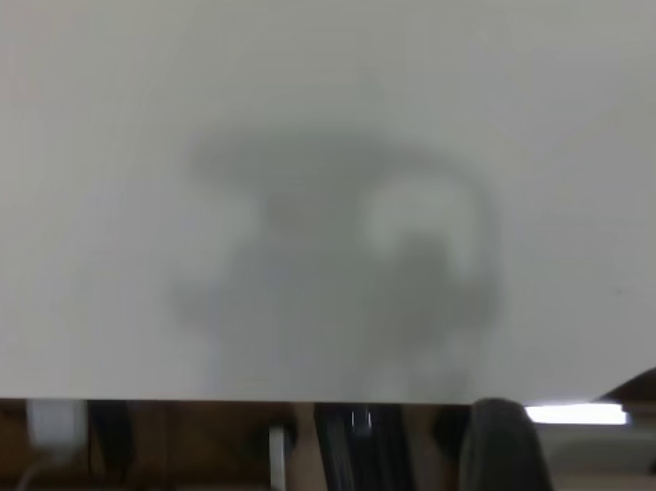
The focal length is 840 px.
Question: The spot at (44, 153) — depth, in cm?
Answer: Around 43.6 centimeters

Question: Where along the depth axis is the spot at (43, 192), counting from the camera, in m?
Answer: Around 0.437 meters

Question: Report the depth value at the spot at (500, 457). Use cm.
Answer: Around 10.2 centimeters

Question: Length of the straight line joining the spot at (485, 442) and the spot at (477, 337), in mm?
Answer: Around 325 millimeters

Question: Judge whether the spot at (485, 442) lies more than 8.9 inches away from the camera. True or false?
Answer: False

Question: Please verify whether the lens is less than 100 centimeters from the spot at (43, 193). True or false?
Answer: True

